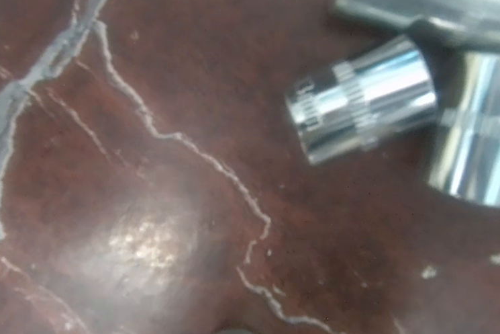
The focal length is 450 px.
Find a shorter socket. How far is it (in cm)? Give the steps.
Location: (370, 99)
Edges: (297, 131), (430, 72)
Size in pixels = √((430 - 297)² + (131 - 72)²) = 145 px
Physical size ≈ 2.6 cm
Distance = focal length · physical size / size in pixels = 450 · 2.6 / 145 = 8.1 cm
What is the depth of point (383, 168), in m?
0.101
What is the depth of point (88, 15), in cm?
10.5
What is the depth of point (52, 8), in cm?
10.6
